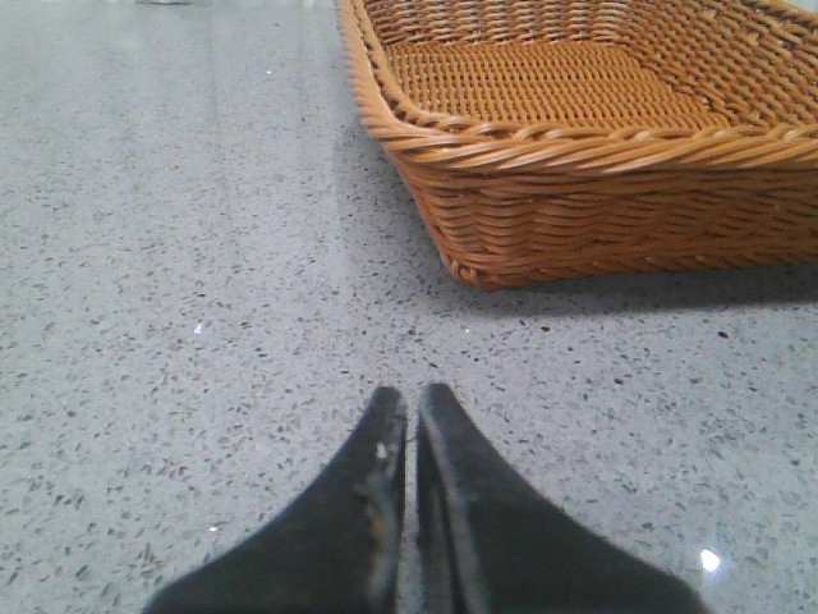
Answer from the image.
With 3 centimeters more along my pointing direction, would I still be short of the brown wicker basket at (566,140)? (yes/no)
yes
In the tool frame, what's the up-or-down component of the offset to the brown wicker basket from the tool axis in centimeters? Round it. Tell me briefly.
Around 5 centimeters up, I think.
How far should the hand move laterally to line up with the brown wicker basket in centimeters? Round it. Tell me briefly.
Approximately 4 centimeters right.
